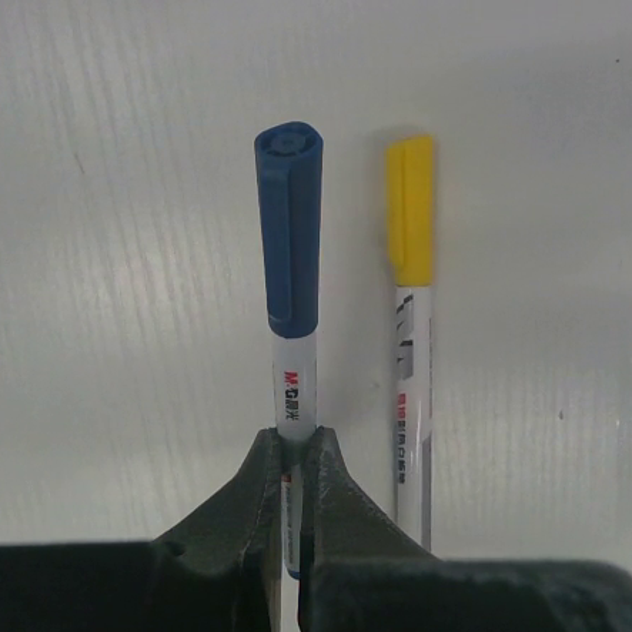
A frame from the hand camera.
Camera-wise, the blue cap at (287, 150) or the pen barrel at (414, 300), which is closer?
the blue cap
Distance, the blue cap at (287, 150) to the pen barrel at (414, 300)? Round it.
3 inches
